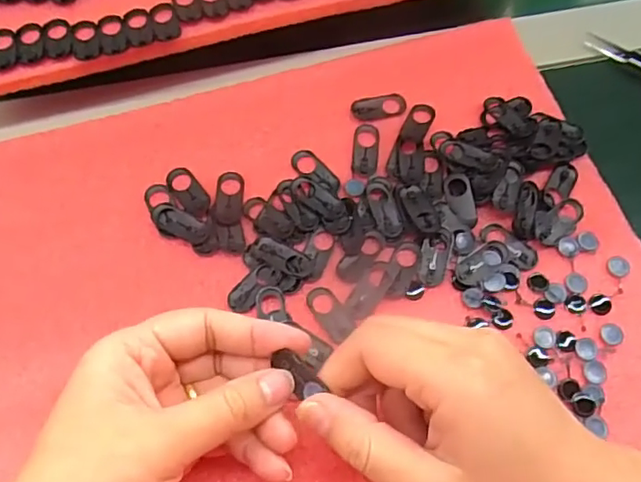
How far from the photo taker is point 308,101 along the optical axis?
1.105 feet

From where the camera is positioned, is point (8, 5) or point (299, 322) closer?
point (299, 322)

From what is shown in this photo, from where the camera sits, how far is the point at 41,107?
34.7 centimetres

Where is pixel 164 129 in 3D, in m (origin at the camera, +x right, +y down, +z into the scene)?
(-0.087, -0.062, 0.328)

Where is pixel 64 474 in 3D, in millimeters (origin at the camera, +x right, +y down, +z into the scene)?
(-85, 77, 195)

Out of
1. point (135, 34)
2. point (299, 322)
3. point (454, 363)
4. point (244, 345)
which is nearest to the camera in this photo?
point (454, 363)

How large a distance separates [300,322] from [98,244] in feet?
0.363

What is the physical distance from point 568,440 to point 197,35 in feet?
0.861

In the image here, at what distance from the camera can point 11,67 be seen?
0.306m

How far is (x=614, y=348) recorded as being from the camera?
286 mm

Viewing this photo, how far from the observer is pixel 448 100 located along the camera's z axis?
340mm

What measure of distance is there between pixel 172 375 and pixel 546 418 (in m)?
0.147

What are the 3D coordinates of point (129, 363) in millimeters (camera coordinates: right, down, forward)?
(-73, 47, 226)

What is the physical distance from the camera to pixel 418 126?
33.2 centimetres

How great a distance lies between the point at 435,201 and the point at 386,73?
0.086 m

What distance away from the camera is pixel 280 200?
31.2cm

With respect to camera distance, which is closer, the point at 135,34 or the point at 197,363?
the point at 197,363

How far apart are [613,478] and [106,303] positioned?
0.231 metres

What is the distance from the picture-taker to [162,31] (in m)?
0.315

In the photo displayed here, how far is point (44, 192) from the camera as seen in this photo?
0.311m

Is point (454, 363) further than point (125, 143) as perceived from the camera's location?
No

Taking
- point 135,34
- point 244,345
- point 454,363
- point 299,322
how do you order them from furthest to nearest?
point 135,34 > point 299,322 > point 244,345 > point 454,363

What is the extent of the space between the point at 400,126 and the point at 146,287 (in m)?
0.163
